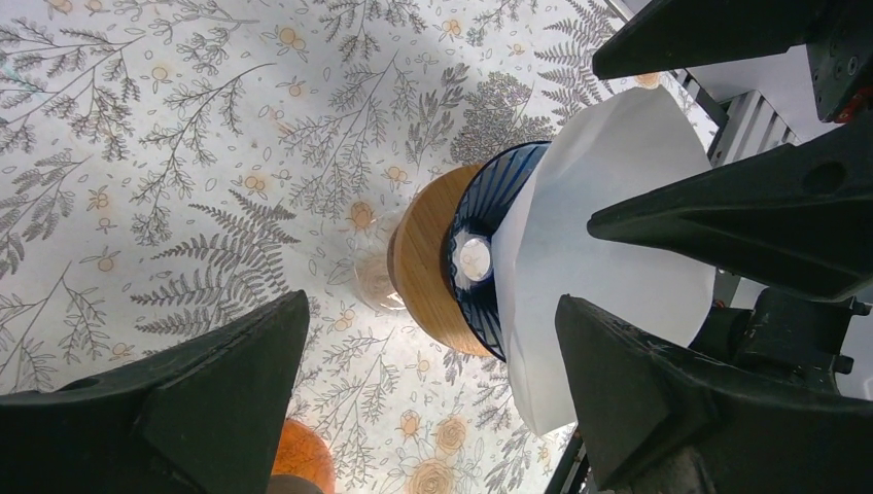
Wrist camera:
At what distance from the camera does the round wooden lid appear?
about 8.5 inches
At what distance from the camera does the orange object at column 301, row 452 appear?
about 12.7 inches
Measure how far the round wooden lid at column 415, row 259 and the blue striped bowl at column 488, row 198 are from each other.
about 2.3 inches
